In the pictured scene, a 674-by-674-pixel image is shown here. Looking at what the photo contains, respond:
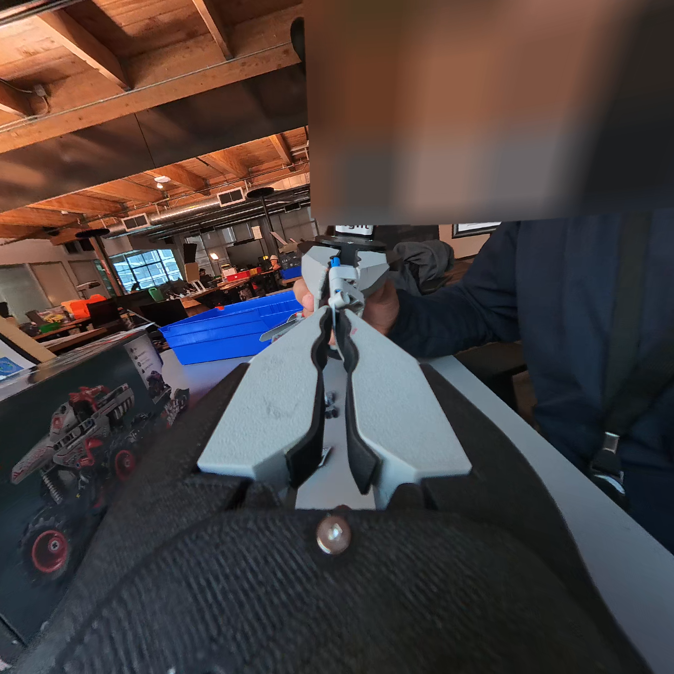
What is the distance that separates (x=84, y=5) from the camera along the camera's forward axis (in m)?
2.53

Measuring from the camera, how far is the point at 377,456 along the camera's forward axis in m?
0.07

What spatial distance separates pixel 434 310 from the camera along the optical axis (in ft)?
1.28

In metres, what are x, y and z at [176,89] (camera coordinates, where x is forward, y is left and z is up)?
(3.289, 1.872, 2.881)

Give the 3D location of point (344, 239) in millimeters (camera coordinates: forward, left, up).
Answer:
(277, -7, 95)

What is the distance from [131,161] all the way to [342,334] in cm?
503.2

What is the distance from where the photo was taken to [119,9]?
8.692ft

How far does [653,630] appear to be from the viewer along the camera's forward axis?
0.12 meters

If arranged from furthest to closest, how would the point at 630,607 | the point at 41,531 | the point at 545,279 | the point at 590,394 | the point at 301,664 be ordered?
the point at 545,279
the point at 590,394
the point at 41,531
the point at 630,607
the point at 301,664

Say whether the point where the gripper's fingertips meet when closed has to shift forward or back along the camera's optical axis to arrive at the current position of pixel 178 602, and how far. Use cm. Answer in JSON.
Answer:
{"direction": "back", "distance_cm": 11.0}

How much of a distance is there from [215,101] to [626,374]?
4695 mm

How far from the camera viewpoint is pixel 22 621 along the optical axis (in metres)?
0.16

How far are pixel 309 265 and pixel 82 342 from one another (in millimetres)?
2419

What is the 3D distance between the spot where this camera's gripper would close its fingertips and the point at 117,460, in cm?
25.8

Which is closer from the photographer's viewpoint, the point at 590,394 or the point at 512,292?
the point at 590,394

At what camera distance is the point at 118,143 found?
362.0cm

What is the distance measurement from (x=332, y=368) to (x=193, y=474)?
40.1 cm

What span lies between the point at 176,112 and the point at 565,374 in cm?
481.7

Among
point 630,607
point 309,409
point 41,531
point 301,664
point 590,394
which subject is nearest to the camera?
point 301,664

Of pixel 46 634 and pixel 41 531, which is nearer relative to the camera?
pixel 46 634

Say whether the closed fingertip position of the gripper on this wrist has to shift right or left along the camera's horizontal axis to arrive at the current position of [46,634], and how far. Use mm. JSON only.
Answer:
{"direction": "left", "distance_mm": 43}

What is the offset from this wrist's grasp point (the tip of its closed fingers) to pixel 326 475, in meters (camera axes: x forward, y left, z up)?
(0.092, 0.009, -0.135)

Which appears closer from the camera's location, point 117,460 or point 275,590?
point 275,590

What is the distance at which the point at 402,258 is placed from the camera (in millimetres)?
1345

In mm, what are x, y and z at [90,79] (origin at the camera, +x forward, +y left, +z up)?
(3244, 2825, 2950)

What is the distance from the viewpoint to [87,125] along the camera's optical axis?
3396mm

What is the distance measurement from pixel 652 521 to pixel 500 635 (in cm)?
28.5
